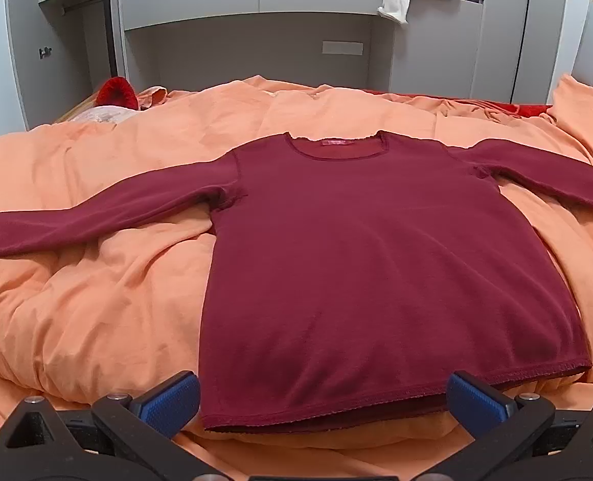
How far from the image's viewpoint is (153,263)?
1.299 feet

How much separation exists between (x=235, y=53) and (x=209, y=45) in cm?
18.2

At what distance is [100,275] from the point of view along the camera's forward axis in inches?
15.24

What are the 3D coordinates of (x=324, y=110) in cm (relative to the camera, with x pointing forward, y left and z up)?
(83.9, -6.1, 29.8)

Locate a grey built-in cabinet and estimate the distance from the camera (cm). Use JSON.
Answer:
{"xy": [257, 32], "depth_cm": 215.9}

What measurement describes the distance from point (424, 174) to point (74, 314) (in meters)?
0.498

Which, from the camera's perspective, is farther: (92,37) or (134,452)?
(92,37)

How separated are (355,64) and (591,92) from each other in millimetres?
1703

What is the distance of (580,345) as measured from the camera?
0.322 metres

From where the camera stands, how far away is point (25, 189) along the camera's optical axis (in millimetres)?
515

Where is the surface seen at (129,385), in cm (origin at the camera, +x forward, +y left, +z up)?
(32.0, 16.1, -13.2)

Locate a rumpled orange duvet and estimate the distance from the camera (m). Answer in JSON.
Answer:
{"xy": [63, 298], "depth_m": 0.356}

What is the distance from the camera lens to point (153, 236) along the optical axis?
0.440 metres

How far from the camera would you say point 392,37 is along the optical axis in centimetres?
174.9

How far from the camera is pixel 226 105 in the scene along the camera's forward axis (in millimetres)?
824

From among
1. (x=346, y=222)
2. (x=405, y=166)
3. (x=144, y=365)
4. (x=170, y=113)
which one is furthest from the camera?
(x=170, y=113)

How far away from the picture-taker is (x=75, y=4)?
172.7cm

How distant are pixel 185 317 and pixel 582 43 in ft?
6.319

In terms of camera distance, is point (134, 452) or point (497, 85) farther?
point (497, 85)
